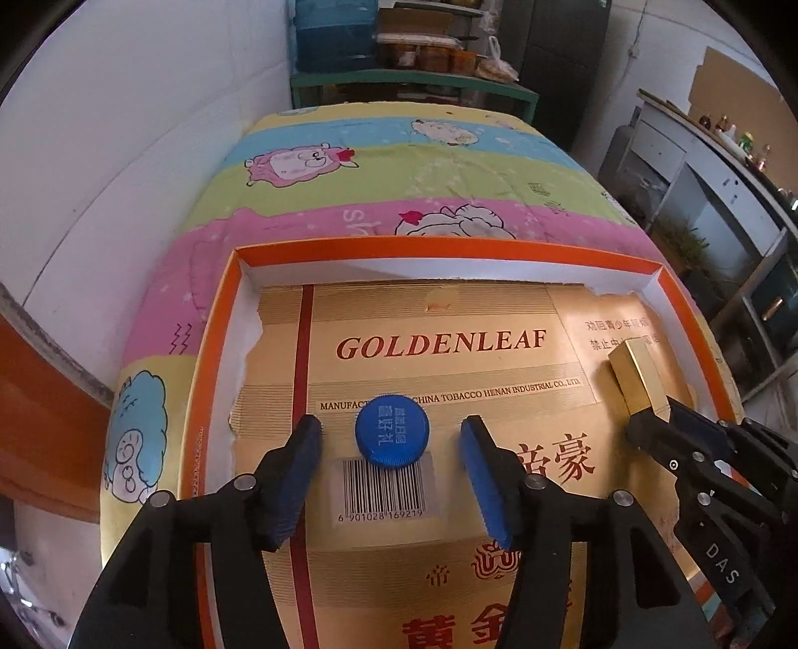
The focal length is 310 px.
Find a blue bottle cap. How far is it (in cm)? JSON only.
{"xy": [392, 427], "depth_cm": 11.2}
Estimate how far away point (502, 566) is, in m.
0.095
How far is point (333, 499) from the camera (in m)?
0.107
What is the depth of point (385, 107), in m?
0.405
